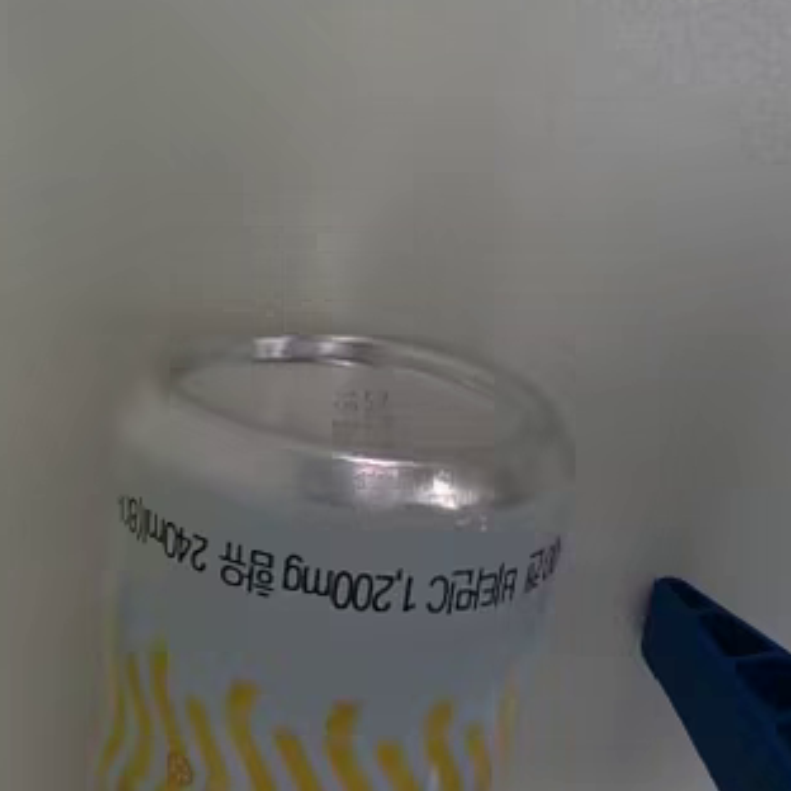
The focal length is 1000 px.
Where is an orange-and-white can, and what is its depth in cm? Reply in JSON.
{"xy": [333, 744], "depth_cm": 9.6}
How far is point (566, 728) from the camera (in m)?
0.147
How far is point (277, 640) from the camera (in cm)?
9.4
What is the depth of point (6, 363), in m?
0.150
